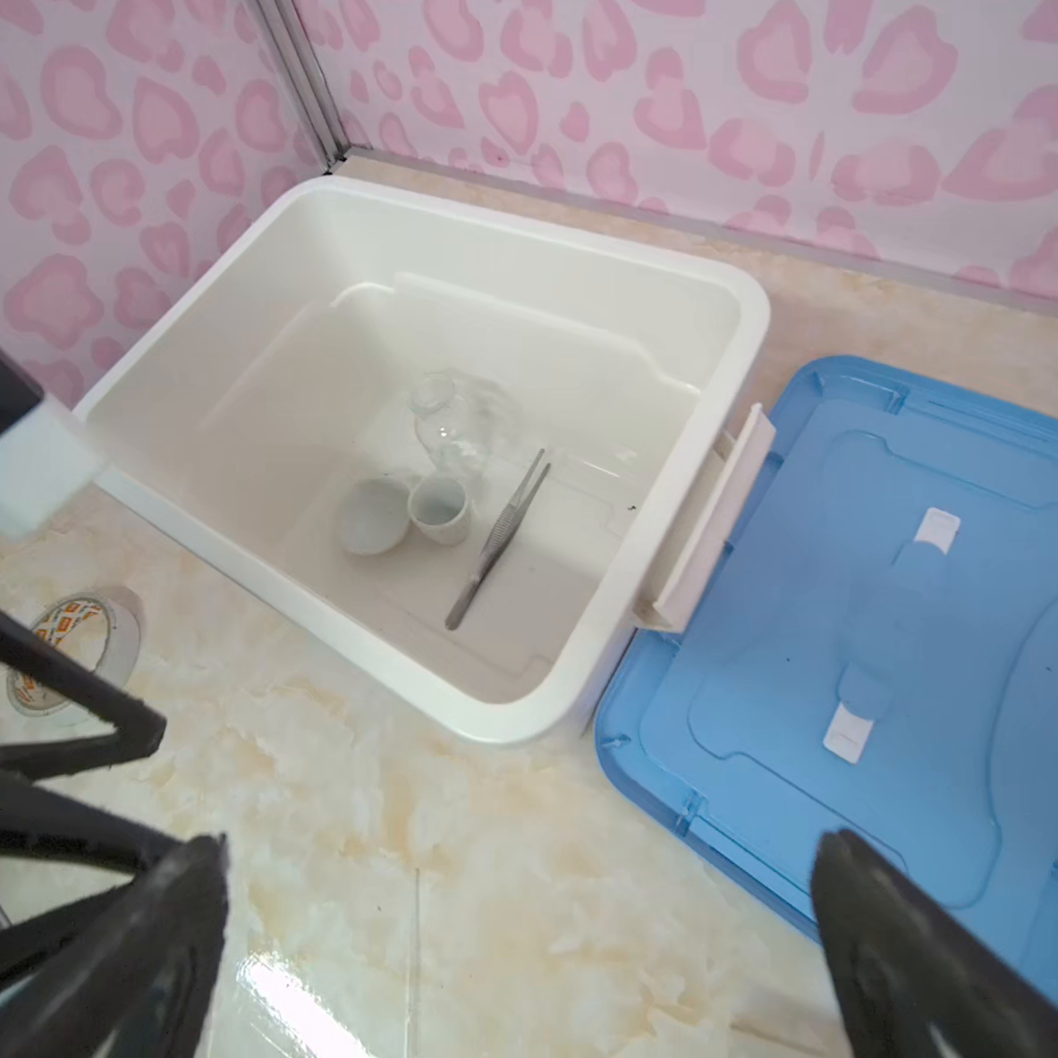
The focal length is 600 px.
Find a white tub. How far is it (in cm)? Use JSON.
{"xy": [376, 284], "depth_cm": 44.1}
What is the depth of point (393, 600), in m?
0.435
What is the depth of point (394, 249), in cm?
40.2
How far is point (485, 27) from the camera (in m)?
0.565
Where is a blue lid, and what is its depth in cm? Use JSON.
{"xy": [925, 672], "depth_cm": 34.1}
